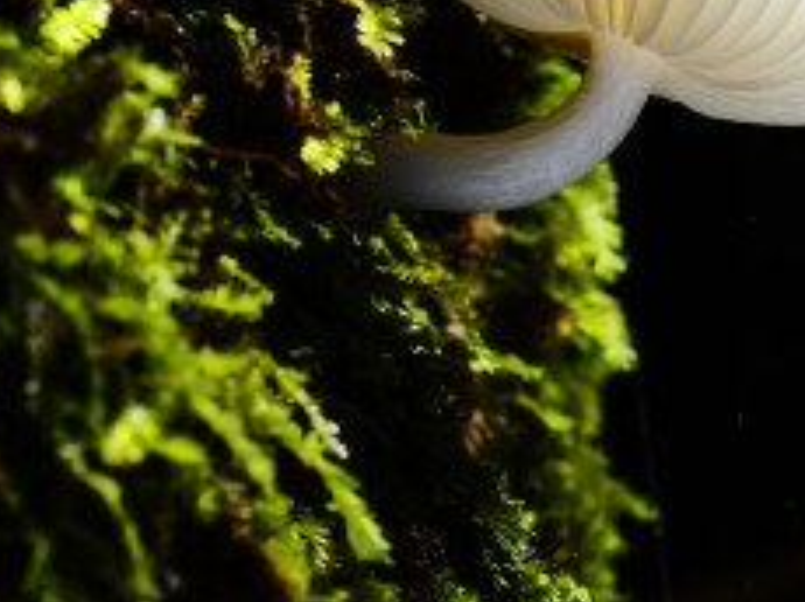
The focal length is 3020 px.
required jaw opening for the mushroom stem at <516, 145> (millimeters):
5
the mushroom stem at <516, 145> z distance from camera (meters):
0.219
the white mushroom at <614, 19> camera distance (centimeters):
22.2
